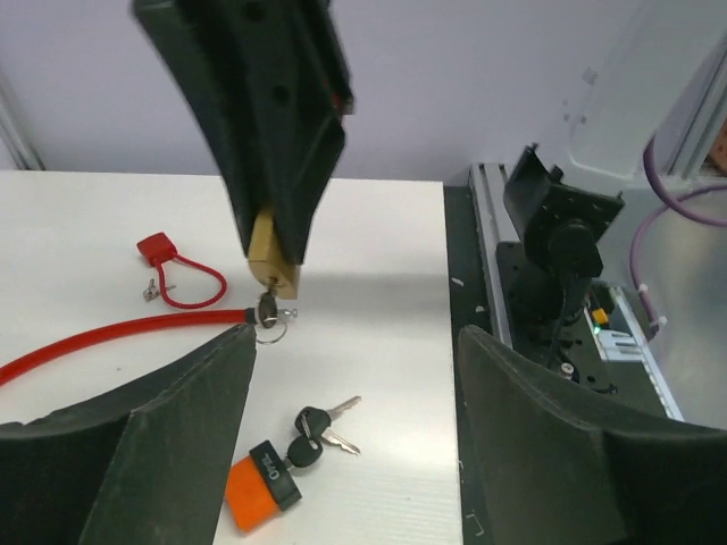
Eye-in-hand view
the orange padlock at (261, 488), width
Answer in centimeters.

4 centimeters

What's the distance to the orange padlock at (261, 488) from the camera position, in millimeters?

284 millimeters

